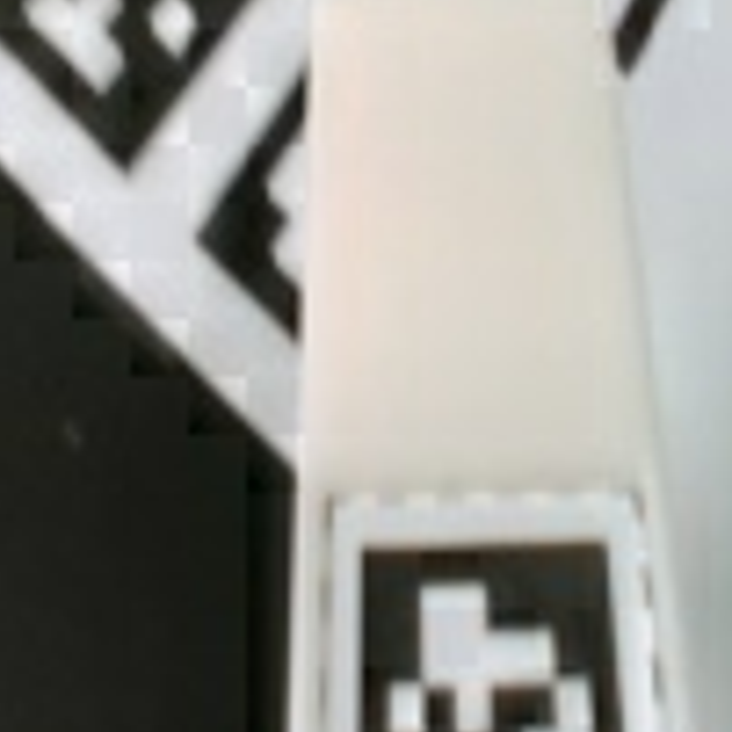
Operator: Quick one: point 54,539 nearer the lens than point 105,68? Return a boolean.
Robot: true
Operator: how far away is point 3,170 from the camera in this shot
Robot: Roughly 0.193 m from the viewpoint.
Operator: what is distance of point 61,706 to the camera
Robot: Depth: 0.155 m.
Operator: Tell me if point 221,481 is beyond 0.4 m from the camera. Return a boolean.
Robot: false
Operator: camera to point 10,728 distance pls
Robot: The depth is 0.154 m.
